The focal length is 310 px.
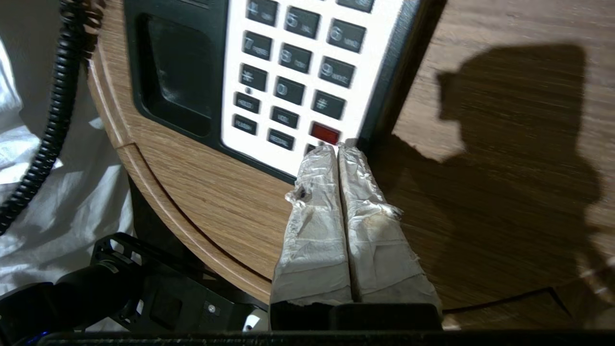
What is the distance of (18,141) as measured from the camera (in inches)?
16.79

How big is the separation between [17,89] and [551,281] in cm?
62.0

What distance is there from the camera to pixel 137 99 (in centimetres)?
18.0

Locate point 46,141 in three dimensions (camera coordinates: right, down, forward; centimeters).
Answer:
(-22.7, -2.9, 26.8)

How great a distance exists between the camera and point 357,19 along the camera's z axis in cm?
11.8

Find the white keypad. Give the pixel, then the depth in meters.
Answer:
(288, 72), 0.137 meters

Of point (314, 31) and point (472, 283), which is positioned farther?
point (472, 283)

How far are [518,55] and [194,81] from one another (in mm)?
157

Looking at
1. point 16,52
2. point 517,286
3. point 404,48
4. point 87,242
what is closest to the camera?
point 404,48

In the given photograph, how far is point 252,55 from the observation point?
0.462 ft

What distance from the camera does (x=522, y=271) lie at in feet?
0.51

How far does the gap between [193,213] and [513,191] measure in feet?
0.68

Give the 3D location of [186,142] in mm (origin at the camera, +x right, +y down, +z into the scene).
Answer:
(-85, -23, 216)

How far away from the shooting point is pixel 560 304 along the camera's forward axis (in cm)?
15.3

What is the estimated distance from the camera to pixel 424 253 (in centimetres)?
17.4

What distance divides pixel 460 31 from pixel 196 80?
0.437 ft

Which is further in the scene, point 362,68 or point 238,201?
point 238,201

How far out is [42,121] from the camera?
1.560 ft

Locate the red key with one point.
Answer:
(325,133)
